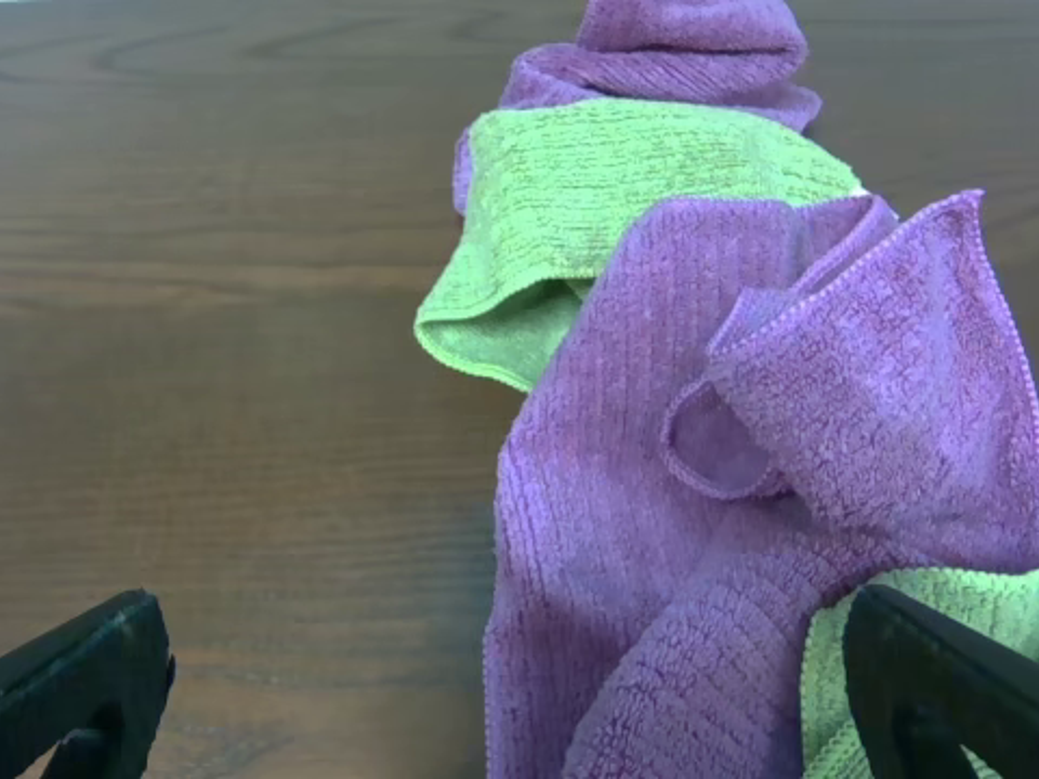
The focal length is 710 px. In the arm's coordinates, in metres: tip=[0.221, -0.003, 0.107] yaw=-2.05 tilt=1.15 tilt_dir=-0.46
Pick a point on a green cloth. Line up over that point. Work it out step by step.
Green cloth: pixel (611, 206)
Spot straight below the gripper: below the picture
Gap right in the picture: about 0.038 m
Gap up in the picture: about 0.175 m
Picture right, in the arm's axes = (cos(yaw), sin(yaw)) = (cos(-2.05), sin(-2.05)) = (-0.461, -0.887)
Picture up, in the arm's axes = (-sin(yaw), cos(yaw)) = (0.887, -0.461)
Move = gap right * picture right + gap up * picture up = 0.038 * (-0.461, -0.887) + 0.175 * (0.887, -0.461) = (0.138, -0.114) m
Target = tip + move = (0.221, -0.003) + (0.138, -0.114) = (0.359, -0.117) m
Distance to move = sqrt(0.138^2 + (-0.114)^2) = 0.179 m
Lined up before the move (within 0.02 m)? 0.179 >= 0.02, so no
